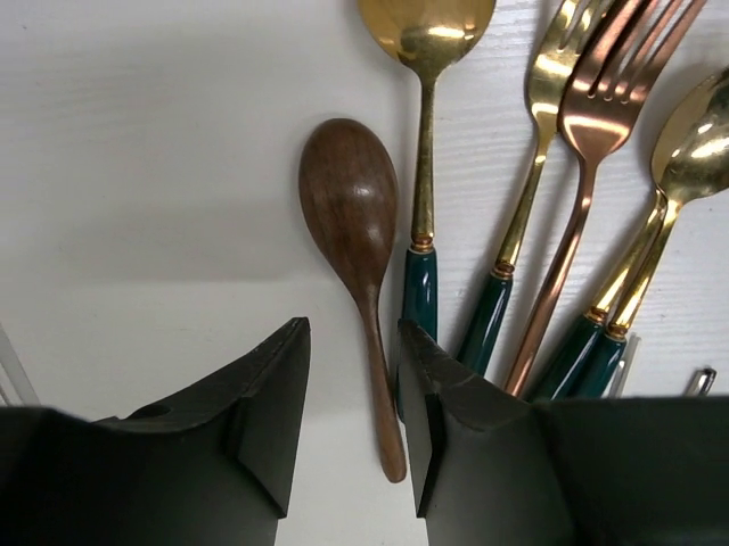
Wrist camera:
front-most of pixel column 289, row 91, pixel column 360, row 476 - pixel column 289, row 91
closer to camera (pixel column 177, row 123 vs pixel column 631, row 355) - pixel column 177, row 123
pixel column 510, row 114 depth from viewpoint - 14.3 cm
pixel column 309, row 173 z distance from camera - 14.1 cm
